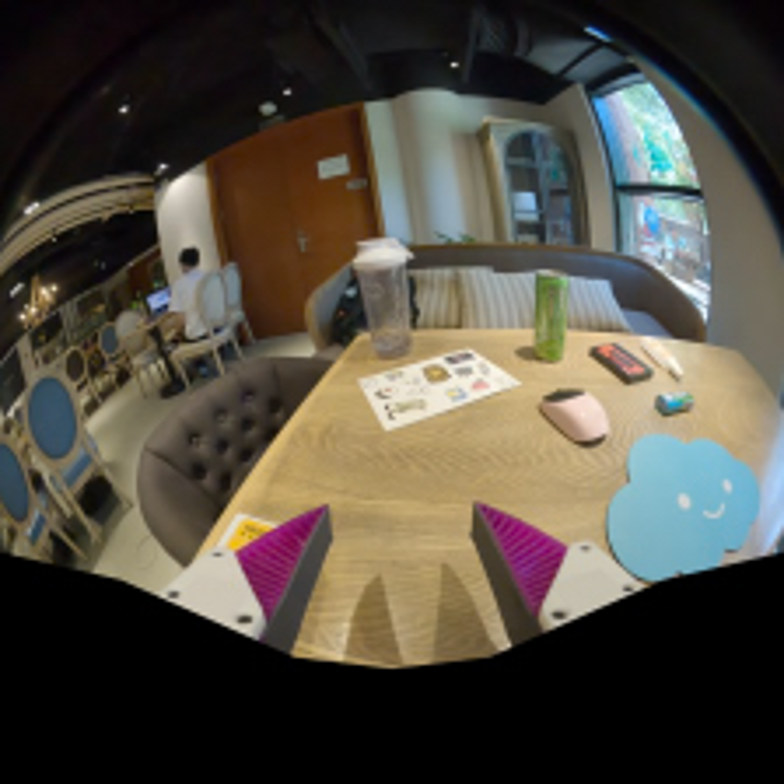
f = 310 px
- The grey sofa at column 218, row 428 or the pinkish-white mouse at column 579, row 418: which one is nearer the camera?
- The pinkish-white mouse is closer to the camera.
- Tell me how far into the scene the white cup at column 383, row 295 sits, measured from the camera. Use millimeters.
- I'd say 504 millimeters.
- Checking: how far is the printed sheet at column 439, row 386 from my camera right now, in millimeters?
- Around 460 millimeters.
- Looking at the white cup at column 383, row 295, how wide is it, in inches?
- Probably around 3.1 inches.
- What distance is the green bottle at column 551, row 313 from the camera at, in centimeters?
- That's 43.8 centimeters.
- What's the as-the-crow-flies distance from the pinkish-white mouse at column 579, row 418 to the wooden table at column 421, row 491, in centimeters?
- Approximately 20.4 centimeters.
